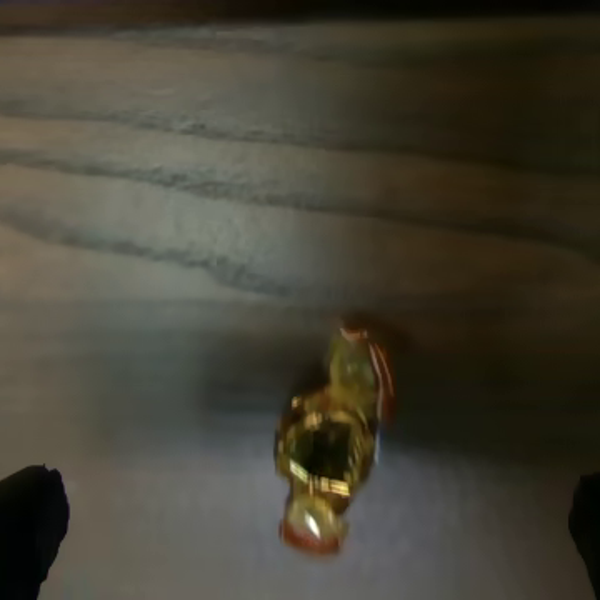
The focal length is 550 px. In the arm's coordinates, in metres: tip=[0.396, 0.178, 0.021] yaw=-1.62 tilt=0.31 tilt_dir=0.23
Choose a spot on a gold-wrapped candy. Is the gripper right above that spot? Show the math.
Gold-wrapped candy: pixel (330, 437)
Where the gripper would land: (335, 422)
Error right in the image ≈ -0.001 m
Error up in the image ≈ -0.004 m
Image right, in the arm's axes = (cos(yaw), sin(yaw)) = (cos(-1.62), sin(-1.62)) = (-0.049, -0.999)
Image up, in the arm's axes = (-sin(yaw), cos(yaw)) = (0.999, -0.049)
Move = error right × image right + error up × image up = -0.001 × (-0.049, -0.999) + (-0.004) × (0.999, -0.049) = (-0.004, 0.001) m
New position = tip + move = (0.396, 0.178) + (-0.004, 0.001) = (0.392, 0.179) m
Length of the move = √((-0.004)² + 0.001²) = 0.004 m
Lined up (within 0.02 m)? 0.004 < 0.02, so yes
